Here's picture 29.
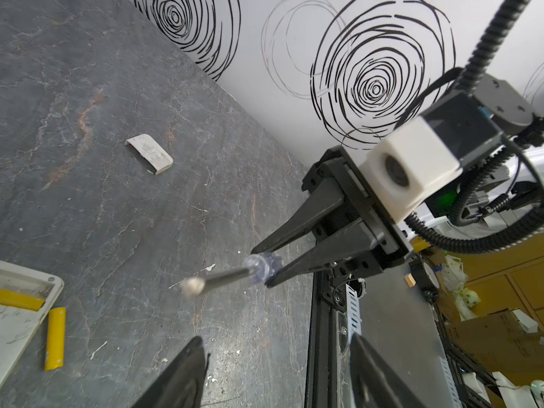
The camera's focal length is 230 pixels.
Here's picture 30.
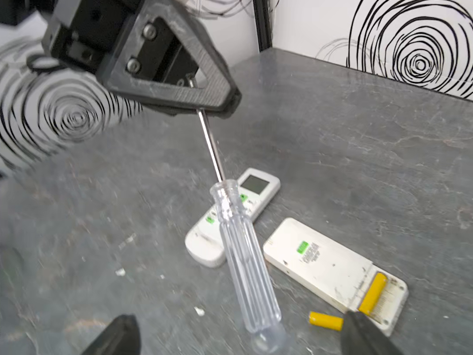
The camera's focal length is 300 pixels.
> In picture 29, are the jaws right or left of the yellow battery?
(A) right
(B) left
(A)
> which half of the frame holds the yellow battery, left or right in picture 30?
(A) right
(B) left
(A)
